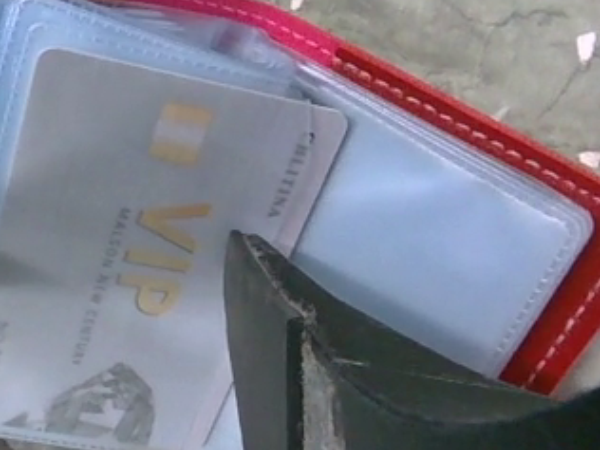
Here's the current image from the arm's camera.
(1) Guess how far pixel column 367, row 46 is from the lens. Give it in inches. Round it.
Solution: 6 inches
(2) In the actual world, pixel column 202, row 261 is how far from pixel column 449, row 346 (inches)? Round it.
Solution: 2 inches
(3) Distance, pixel column 158, row 323 to pixel column 390, row 194 (inches)? Round it.
Solution: 2 inches
(4) How far apart are pixel column 367, row 46 and pixel column 589, row 323 in real space, point to point (inches)? Round it.
Solution: 2 inches
(5) How far from the camera would you say pixel column 390, row 194 is (inches)? Round it.
Solution: 6 inches
(6) How far away from the viewer does pixel column 319, row 253 sit (inches)? Round it.
Solution: 6 inches
